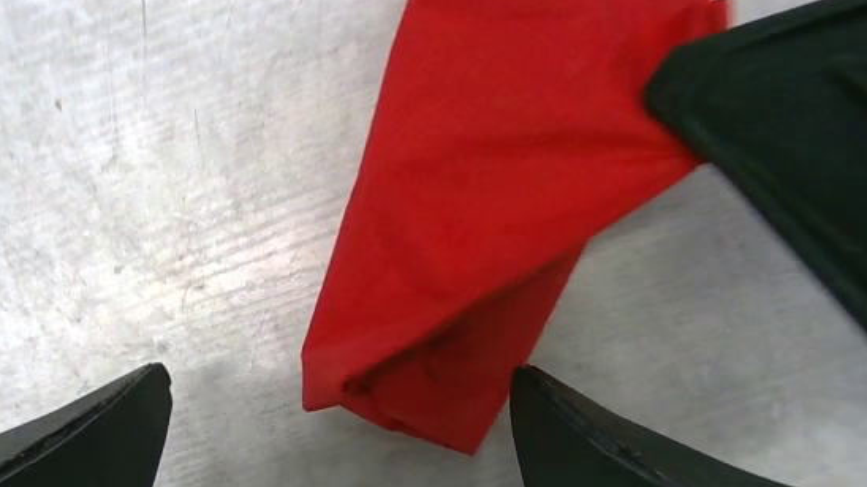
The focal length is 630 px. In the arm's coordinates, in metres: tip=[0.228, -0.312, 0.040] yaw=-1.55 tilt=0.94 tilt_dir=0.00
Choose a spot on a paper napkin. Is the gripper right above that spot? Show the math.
Paper napkin: pixel (492, 157)
Going straight down, the gripper lands at: (342, 375)
Gap right in the image ≈ 0.035 m
Gap up in the image ≈ 0.051 m
Image right, in the arm's axes = (cos(yaw), sin(yaw)) = (cos(-1.55), sin(-1.55)) = (0.021, -1.000)
Image up, in the arm's axes = (-sin(yaw), cos(yaw)) = (1.000, 0.021)
Move = gap right × image right + gap up × image up = 0.035 × (0.021, -1.000) + 0.051 × (1.000, 0.021) = (0.052, -0.034) m
Goal = tip + move = (0.228, -0.312) + (0.052, -0.034) = (0.280, -0.346) m
Distance to move = √(0.052² + (-0.034)²) = 0.062 m
Lined up (within 0.02 m)? 0.062 ≥ 0.02, so no
